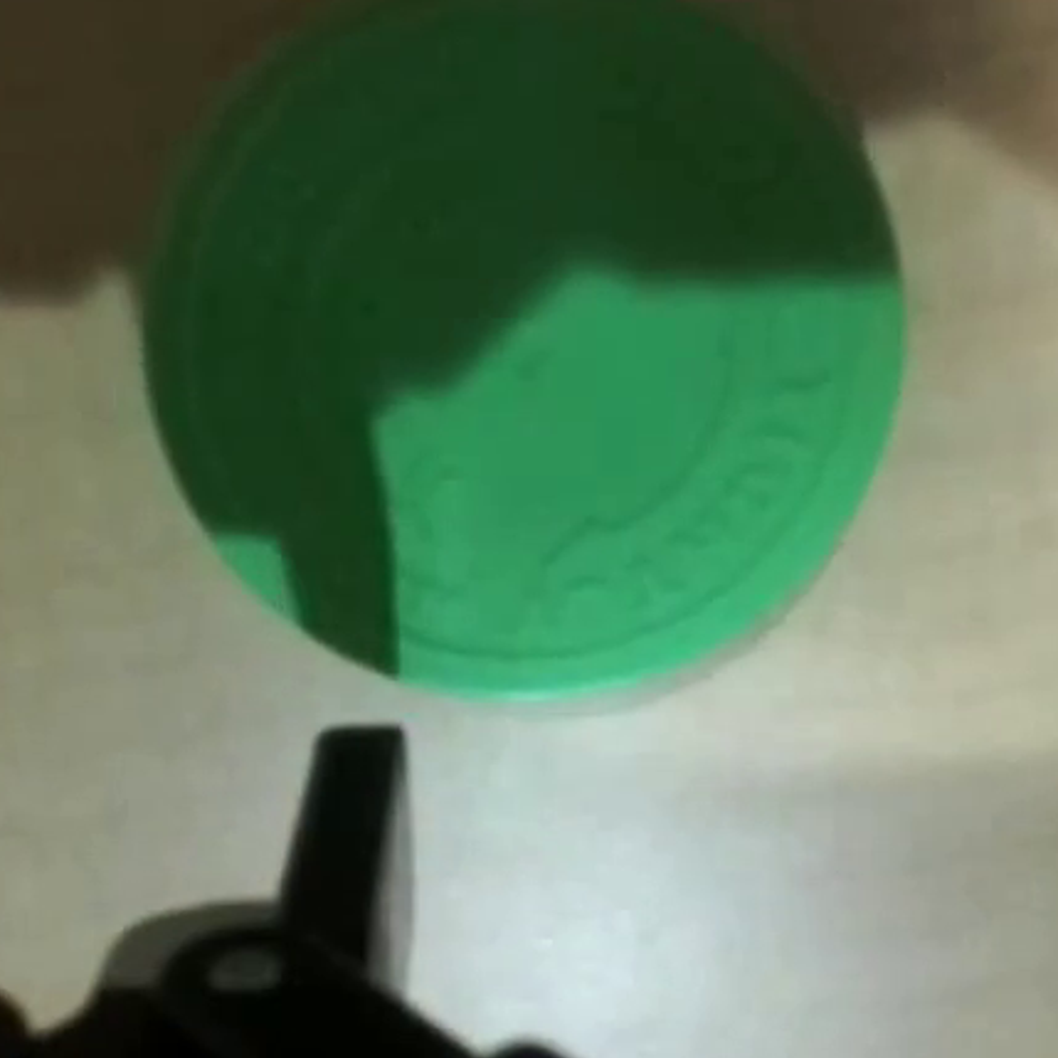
the green lid width across (inches):
2.8
the green lid z-depth (inches):
6.5
